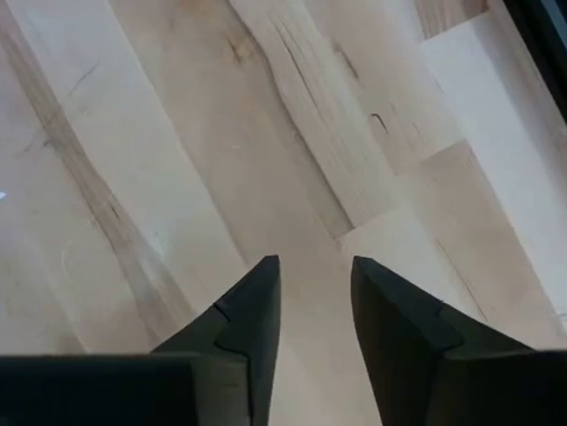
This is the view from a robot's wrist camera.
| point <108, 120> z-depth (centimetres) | 19 |
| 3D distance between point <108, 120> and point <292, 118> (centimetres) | 9 |
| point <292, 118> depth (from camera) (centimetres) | 19 |
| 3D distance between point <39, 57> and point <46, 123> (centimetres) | 3 |
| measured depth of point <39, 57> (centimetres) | 19 |
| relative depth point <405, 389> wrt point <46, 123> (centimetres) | -11 |
